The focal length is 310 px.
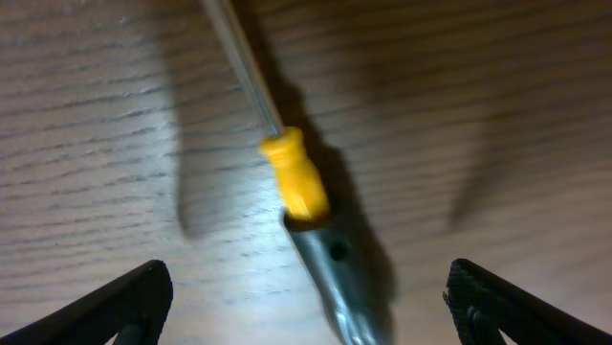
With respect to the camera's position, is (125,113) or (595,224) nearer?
(125,113)

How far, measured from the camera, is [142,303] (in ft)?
0.265

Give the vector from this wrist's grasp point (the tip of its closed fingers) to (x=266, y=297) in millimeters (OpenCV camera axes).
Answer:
(-14, 15, 27)

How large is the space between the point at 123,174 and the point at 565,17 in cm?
11.9

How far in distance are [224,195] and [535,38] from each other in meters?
0.090

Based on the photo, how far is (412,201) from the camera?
0.097 meters

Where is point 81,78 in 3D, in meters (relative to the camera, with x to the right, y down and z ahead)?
(-0.054, -0.023, 0.075)

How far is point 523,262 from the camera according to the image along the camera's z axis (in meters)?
0.113

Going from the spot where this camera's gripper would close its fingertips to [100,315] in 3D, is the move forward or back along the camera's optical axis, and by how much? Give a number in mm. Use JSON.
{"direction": "back", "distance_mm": 30}

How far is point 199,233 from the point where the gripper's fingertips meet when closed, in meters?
0.038

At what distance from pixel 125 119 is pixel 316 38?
0.175 ft

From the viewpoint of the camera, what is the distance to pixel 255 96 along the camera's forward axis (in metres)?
0.077

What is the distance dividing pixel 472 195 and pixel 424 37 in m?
0.052

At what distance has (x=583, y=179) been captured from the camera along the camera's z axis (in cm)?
9.3

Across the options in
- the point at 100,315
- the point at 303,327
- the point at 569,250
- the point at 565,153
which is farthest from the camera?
the point at 303,327

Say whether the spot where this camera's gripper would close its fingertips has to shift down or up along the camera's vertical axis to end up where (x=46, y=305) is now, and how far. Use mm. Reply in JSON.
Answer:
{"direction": "down", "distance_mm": 19}

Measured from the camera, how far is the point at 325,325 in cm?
13.4

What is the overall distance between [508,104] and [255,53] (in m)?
0.066

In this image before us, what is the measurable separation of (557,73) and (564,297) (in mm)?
99

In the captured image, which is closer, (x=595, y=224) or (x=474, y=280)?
(x=474, y=280)

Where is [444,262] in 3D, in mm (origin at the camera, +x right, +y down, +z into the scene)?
(51, 33, 112)

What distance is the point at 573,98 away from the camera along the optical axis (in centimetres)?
7.9

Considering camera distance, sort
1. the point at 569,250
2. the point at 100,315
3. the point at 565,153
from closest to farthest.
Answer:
the point at 100,315 < the point at 565,153 < the point at 569,250

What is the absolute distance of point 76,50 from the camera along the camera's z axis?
7.2cm

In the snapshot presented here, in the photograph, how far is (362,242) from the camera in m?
0.106

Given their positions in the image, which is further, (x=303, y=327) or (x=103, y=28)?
(x=303, y=327)

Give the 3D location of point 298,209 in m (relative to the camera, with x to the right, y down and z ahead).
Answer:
(-0.001, 0.010, 0.084)
